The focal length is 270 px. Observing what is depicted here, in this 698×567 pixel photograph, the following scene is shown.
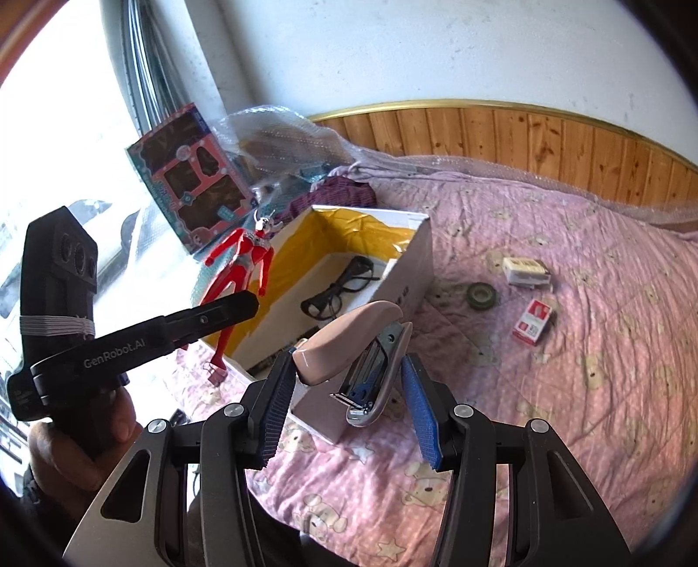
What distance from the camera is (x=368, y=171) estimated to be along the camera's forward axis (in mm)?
793

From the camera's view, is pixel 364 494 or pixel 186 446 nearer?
pixel 186 446

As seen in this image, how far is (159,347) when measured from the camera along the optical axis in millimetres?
96

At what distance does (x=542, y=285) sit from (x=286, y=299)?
1.471 ft

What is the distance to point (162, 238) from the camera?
83.3 centimetres

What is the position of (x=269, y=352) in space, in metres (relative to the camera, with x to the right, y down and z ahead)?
(-0.122, 0.102, 0.412)

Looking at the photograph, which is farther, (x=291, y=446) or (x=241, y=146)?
(x=241, y=146)

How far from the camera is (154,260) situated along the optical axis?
32.36 inches

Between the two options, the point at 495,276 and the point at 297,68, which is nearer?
the point at 495,276

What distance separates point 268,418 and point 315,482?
251 millimetres

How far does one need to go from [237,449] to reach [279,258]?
0.404 metres

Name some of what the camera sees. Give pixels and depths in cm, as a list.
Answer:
- white box [526,271]: 34.3 cm
- red-and-white small box [533,322]: 30.5 cm
- tape roll [482,295]: 37.8 cm
- pink stapler [349,336]: 11.7 cm

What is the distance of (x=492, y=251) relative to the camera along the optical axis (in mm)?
439

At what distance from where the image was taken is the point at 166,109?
0.720 metres

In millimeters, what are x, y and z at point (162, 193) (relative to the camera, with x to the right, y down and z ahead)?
(-611, -317, 701)

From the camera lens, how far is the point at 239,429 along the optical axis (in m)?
0.071

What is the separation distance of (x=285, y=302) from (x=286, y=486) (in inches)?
12.23

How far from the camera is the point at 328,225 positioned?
48.8cm
